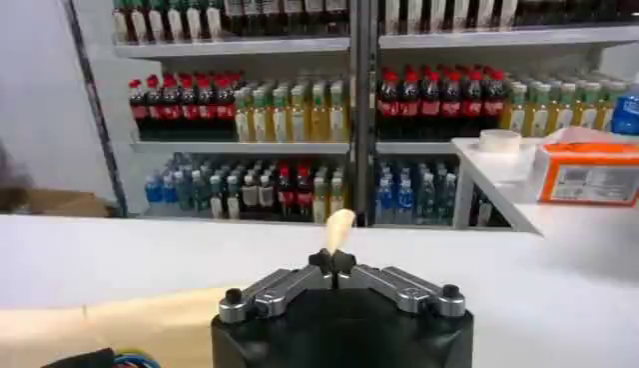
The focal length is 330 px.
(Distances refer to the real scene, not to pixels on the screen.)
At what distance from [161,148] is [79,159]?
1.26 m

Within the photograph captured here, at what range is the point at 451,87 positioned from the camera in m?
1.12

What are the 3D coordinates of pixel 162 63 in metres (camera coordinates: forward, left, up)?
(1.526, 0.749, 0.588)

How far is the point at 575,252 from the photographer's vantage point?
437mm

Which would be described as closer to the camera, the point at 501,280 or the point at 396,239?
the point at 501,280

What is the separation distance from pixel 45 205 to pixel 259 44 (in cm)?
194.7

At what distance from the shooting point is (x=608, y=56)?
4.189 ft

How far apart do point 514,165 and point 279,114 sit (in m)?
0.80

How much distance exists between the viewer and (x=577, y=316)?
1.093ft

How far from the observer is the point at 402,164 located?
1.38 meters

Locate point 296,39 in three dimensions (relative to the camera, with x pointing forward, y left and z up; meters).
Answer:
(1.129, 0.094, 0.515)

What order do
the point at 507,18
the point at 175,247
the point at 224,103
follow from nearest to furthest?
the point at 175,247, the point at 507,18, the point at 224,103

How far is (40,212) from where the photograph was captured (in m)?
2.06

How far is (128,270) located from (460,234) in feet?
1.51

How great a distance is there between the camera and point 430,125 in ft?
3.85

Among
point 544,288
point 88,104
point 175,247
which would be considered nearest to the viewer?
point 544,288

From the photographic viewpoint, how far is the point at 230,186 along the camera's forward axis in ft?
4.39

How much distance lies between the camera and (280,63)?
145.7cm

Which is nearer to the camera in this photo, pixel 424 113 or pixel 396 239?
pixel 396 239

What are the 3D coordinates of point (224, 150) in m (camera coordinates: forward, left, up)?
(1.263, 0.379, 0.152)

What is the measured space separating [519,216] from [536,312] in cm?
24.7

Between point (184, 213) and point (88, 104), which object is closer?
point (184, 213)

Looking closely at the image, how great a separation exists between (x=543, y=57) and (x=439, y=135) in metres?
0.58
